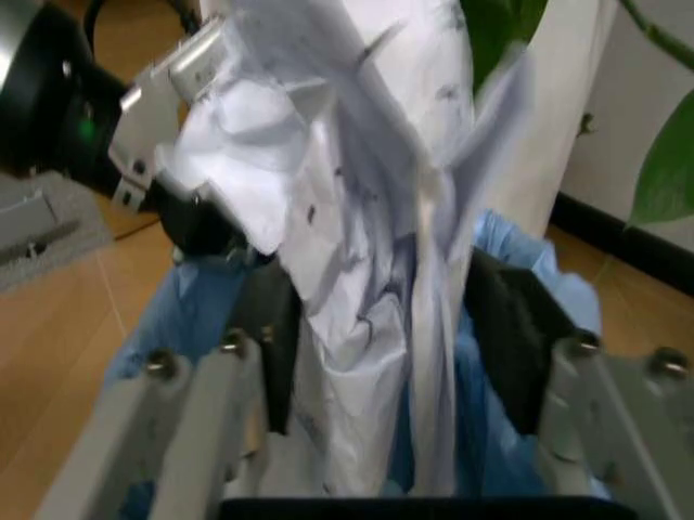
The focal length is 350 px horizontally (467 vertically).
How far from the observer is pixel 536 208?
461 mm

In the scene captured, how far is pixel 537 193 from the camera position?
1.460ft

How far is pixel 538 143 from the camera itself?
0.403 meters
